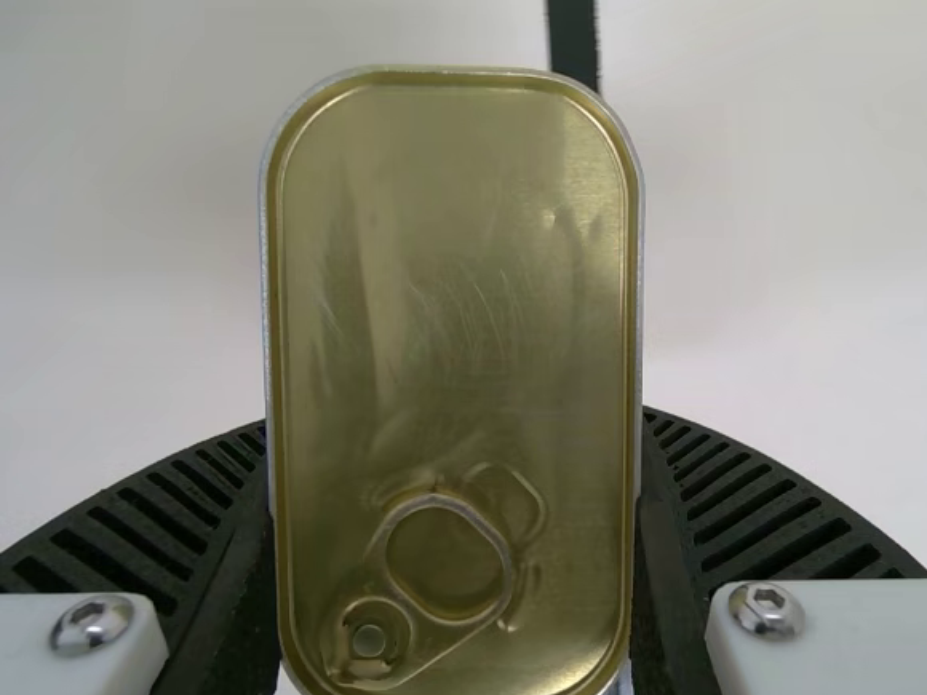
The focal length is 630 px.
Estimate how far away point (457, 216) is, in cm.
8.7
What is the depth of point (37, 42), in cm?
21.7
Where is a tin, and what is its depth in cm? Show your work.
Position in the image: (456, 302)
Endpoints: (268, 402), (640, 397)
Size in pixels = sqrt((640 - 268)^2 + (402 - 397)^2) = 372 px
Actual size: about 5.3 cm
Depth = focal length * actual size / size in pixels = 630 * 5.3 / 372 = 9.0 cm
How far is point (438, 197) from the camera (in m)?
0.087
